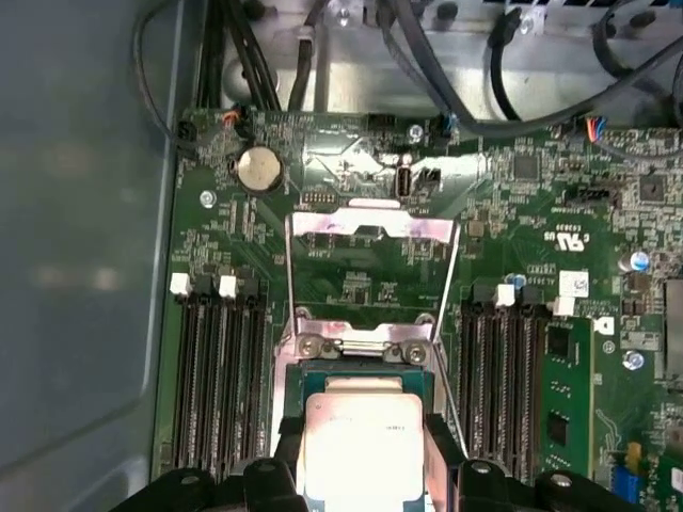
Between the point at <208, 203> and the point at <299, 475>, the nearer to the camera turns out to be the point at <299, 475>.
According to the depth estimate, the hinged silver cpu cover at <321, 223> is 18.9 cm from the camera.
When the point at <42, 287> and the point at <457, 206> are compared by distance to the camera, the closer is the point at <42, 287>.
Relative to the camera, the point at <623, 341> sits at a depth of 18.7 cm.
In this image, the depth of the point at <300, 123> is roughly 19.9 cm.
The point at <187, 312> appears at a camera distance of 18.8 cm.
